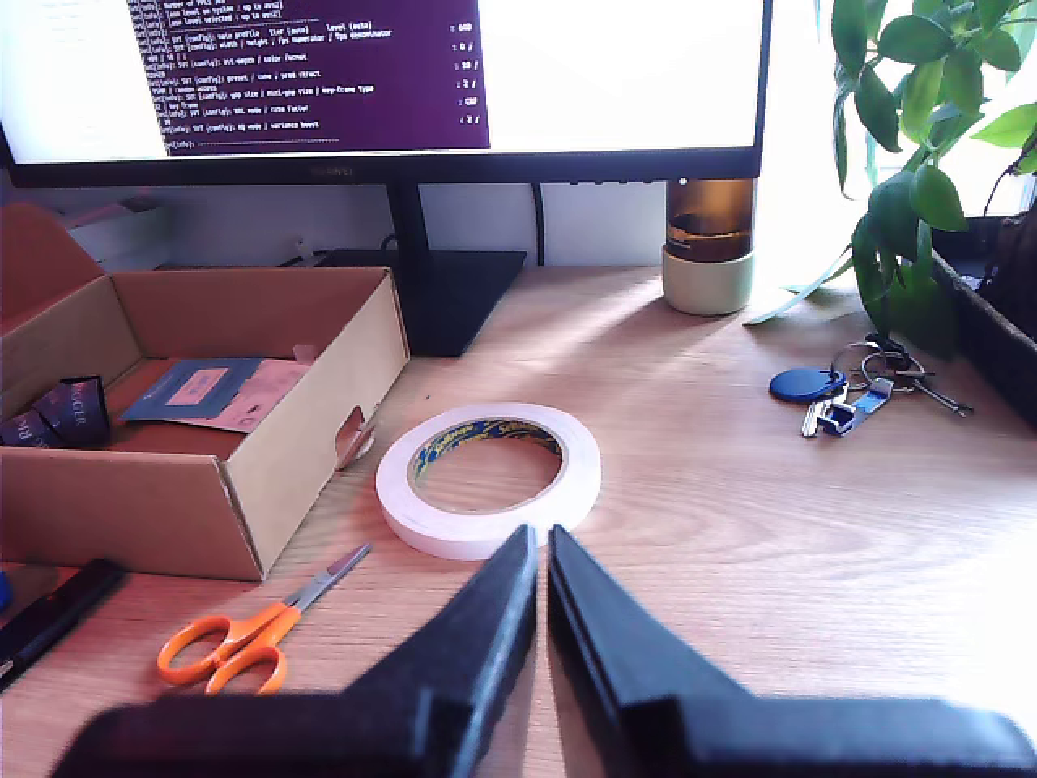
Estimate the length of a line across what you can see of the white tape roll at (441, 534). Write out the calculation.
Real size ≈ 12.0 cm
Opposite edges: (382, 506), (599, 450)
Apparent size = √((599 − 382)² + (506 − 450)²) = 224 px
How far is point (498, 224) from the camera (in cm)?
66.2
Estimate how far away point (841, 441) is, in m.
0.418
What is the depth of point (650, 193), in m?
0.625
